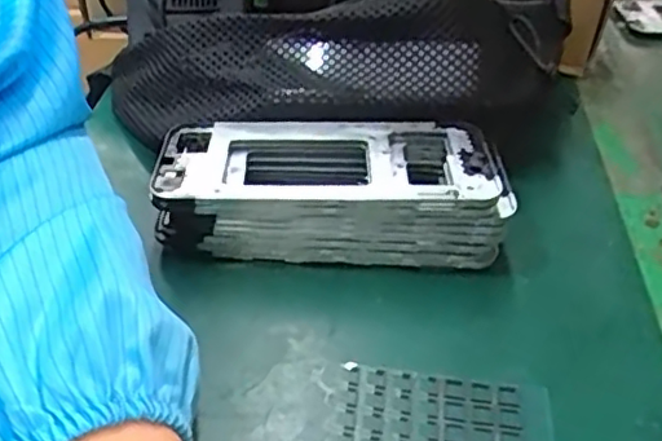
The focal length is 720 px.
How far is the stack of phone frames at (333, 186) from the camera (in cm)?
35.6
